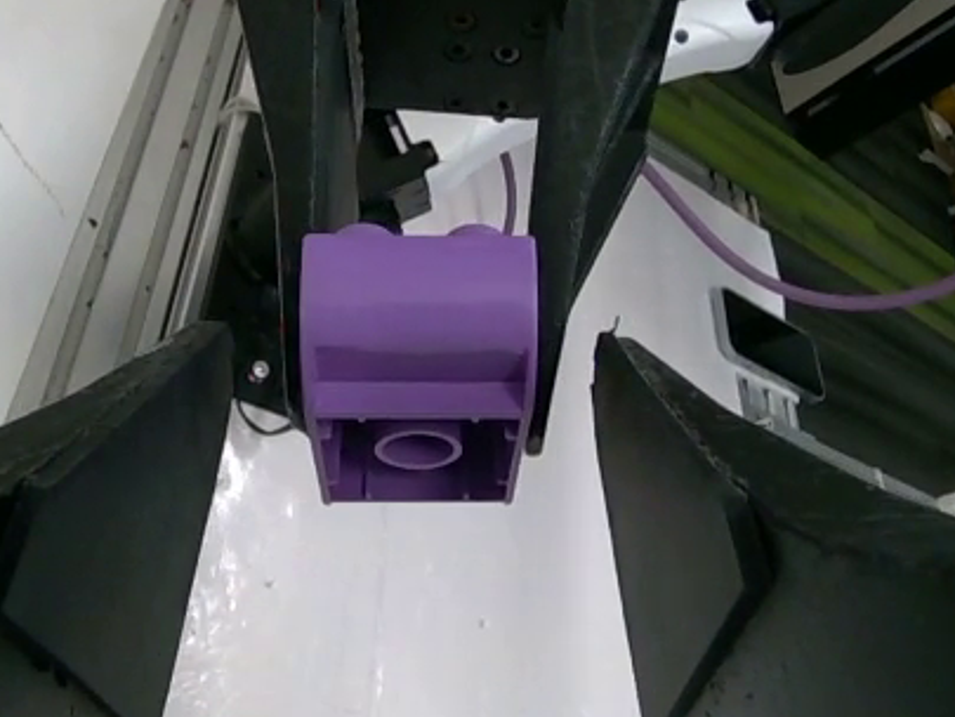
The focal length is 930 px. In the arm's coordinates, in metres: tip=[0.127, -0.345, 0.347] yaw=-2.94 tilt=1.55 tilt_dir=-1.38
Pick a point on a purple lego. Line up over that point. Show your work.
Purple lego: at (420, 326)
Spot straight below the gripper: (405, 350)
Offset right in the image ≈ -0.011 m
Offset up in the image ≈ -0.010 m (measured parallel to the ground, though from here the point appears above the landing spot)
Image right, in the arm's axes = (cos(yaw), sin(yaw)) = (cos(-2.94), sin(-2.94)) = (-0.980, -0.200)
Image up, in the arm's axes = (-sin(yaw), cos(yaw)) = (0.200, -0.980)
Move = offset right × image right + offset up × image up = -0.011 × (-0.980, -0.200) + (-0.010) × (0.200, -0.980) = (0.009, 0.012) m
New position = tip + move = (0.127, -0.345) + (0.009, 0.012) = (0.136, -0.333) m
Length of the move = √(0.009² + 0.012²) = 0.015 m
Lined up to begin with (within 0.02 m)? 0.015 < 0.02, so yes
